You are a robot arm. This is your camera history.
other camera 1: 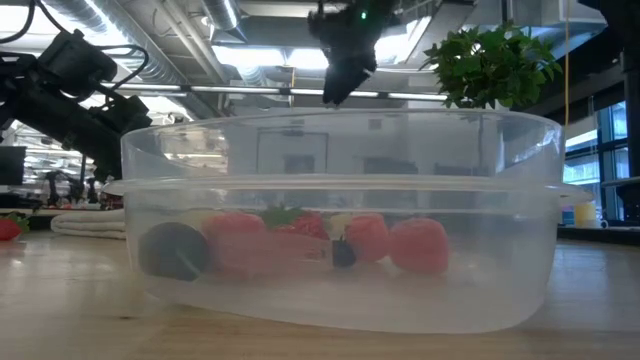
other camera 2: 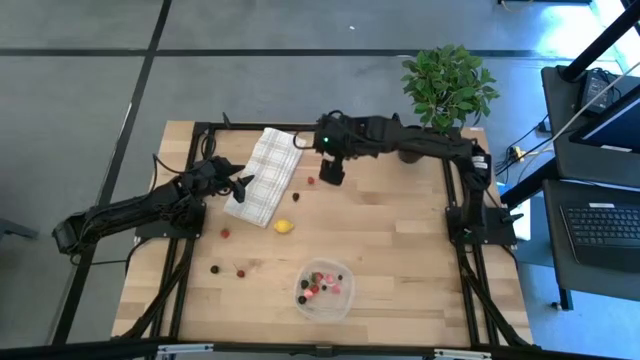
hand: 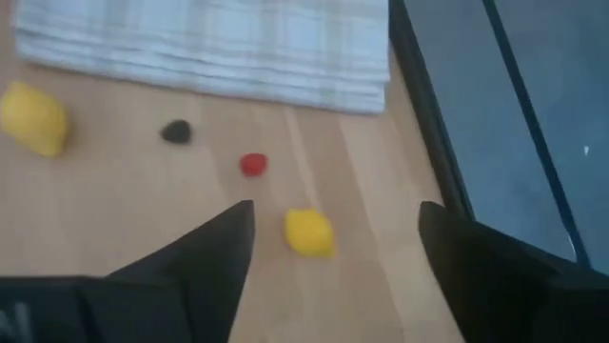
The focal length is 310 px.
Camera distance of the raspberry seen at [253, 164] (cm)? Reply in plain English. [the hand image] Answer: The z-distance from the camera to the raspberry seen at [253, 164] is 30.1 cm.
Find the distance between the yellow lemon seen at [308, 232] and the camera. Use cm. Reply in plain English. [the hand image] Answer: The camera sees the yellow lemon seen at [308, 232] at a depth of 29.0 cm.
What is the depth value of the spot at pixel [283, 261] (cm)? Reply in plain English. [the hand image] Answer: The image puts the spot at pixel [283, 261] at a depth of 31.2 cm.
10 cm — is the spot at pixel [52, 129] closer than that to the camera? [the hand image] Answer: no
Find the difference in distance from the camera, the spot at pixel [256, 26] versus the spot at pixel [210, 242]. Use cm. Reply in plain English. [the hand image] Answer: From the viewpoint, the spot at pixel [256, 26] is farther than the spot at pixel [210, 242] by approximately 23.9 cm.
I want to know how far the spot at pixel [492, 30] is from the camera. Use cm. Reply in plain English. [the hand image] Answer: The distance between the lens and the spot at pixel [492, 30] is 142.6 cm.
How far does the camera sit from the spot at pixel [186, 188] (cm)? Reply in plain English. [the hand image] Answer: Along the camera's viewing axis, the spot at pixel [186, 188] is 29.9 cm out.
